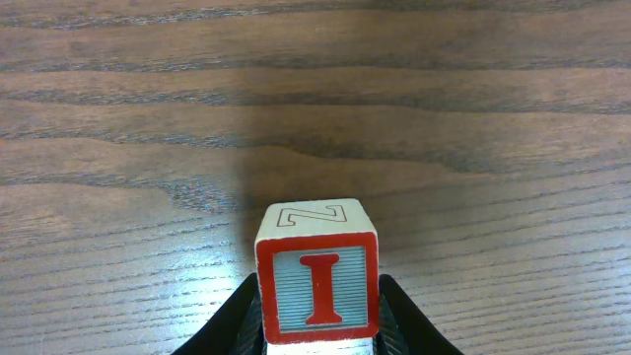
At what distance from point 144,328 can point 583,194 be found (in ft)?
0.533

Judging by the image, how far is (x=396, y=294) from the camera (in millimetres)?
78

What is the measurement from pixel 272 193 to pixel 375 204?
1.38 inches

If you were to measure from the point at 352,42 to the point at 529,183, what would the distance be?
0.255 feet

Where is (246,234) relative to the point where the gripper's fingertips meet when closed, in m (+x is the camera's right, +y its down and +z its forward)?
(-0.023, -0.015, 0.014)

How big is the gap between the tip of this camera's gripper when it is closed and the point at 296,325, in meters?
0.014

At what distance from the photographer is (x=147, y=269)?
0.110 metres

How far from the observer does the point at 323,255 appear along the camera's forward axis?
81 millimetres

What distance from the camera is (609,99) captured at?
0.352ft

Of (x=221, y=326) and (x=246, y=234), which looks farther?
(x=246, y=234)

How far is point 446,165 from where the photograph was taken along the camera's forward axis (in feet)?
0.356

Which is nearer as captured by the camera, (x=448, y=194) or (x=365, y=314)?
(x=365, y=314)

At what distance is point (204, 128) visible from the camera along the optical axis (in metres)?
0.104

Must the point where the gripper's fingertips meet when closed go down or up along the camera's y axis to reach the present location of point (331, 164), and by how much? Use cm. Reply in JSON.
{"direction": "up", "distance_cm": 3.8}

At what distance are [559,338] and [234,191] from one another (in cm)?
13.2

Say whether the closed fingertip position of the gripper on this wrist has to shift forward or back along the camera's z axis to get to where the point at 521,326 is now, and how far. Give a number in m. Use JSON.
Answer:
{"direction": "forward", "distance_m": 0.023}

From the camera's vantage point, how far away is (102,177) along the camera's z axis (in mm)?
105

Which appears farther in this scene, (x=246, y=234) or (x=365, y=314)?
(x=246, y=234)

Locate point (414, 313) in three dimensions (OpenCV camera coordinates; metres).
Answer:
(0.021, 0.029, 0.069)

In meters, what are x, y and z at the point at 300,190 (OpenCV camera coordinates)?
(-0.006, 0.004, 0.108)

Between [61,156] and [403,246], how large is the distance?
0.118m

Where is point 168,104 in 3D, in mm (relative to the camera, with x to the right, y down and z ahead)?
(-48, -24, 102)

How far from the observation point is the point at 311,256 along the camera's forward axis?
8.1cm

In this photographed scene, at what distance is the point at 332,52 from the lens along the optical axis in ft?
0.335

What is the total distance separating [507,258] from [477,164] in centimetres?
3.7
